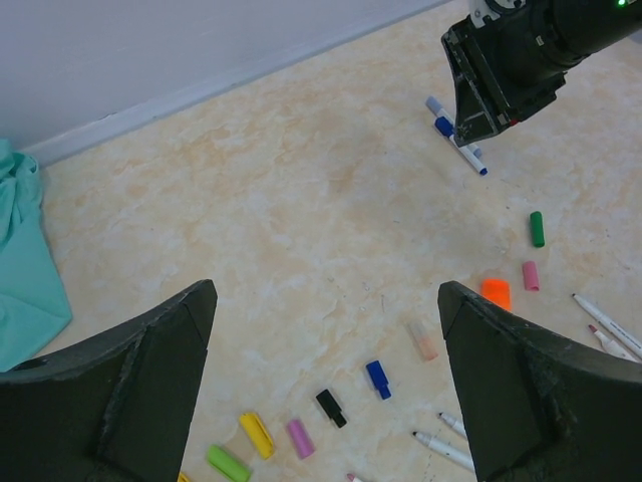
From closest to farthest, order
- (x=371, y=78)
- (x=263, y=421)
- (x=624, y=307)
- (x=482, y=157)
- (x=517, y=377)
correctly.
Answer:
(x=517, y=377)
(x=263, y=421)
(x=624, y=307)
(x=482, y=157)
(x=371, y=78)

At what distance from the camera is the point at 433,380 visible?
36.2cm

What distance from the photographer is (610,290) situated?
1.301 ft

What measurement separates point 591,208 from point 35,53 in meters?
0.70

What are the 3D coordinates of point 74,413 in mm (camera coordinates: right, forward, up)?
(-44, 67, -30)

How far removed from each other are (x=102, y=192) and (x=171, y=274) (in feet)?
0.57

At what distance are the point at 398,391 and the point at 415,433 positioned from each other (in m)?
0.04

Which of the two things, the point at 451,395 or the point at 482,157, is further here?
the point at 482,157

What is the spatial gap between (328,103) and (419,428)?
0.44 m

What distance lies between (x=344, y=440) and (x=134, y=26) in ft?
1.83

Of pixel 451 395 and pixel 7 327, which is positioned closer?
pixel 451 395

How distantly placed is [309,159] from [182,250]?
0.652 feet

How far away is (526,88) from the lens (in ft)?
1.08

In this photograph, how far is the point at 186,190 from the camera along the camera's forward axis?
503mm

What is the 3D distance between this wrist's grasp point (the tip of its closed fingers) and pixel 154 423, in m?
0.07

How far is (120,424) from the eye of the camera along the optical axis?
0.08m

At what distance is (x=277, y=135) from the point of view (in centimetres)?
54.8

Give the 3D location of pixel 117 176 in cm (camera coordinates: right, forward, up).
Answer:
(-28.0, 52.4, 8.8)

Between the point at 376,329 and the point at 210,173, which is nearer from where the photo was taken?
the point at 376,329

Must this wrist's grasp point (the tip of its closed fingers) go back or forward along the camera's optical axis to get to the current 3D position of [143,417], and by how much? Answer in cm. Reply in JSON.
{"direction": "back", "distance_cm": 5.7}

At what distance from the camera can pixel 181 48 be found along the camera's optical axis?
0.56 meters

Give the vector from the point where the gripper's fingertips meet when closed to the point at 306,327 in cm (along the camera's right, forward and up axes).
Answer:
(-2.1, 24.6, -6.8)

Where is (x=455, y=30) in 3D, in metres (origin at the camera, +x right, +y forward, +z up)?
(0.108, 0.322, 0.175)

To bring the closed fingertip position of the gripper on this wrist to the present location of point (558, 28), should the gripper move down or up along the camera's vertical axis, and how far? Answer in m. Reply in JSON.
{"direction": "up", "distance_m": 0.166}

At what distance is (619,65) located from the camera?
58.5 cm

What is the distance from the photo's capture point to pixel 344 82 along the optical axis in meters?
0.60

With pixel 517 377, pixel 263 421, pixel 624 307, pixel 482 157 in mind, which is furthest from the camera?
pixel 482 157
